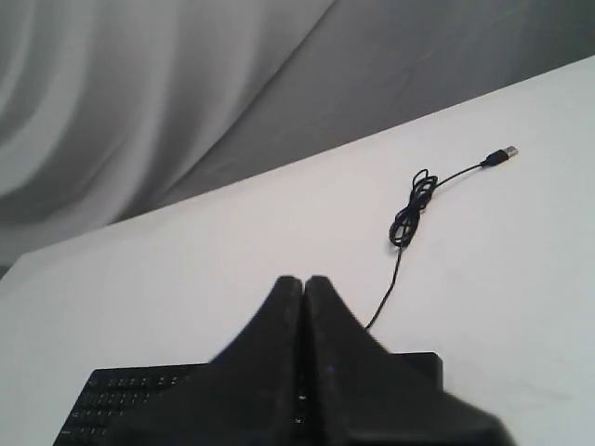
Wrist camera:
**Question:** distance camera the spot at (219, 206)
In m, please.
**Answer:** 0.762 meters, roughly.

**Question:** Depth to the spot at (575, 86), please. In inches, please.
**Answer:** 21.1 inches from the camera.

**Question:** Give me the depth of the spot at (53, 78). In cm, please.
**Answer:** Approximately 115.7 centimeters.

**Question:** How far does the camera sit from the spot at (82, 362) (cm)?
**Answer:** Maybe 62.2 centimeters.

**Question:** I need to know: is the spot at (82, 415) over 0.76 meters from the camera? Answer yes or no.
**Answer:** No

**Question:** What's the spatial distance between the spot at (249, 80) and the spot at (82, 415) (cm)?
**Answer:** Around 77.6 centimeters, point to point.

